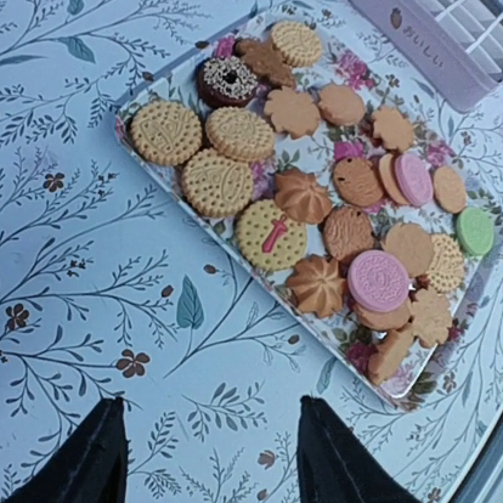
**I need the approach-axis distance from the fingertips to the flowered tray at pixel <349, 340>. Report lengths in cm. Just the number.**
13.5

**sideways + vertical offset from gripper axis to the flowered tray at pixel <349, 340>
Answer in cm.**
right by 9.2, then down by 10.6

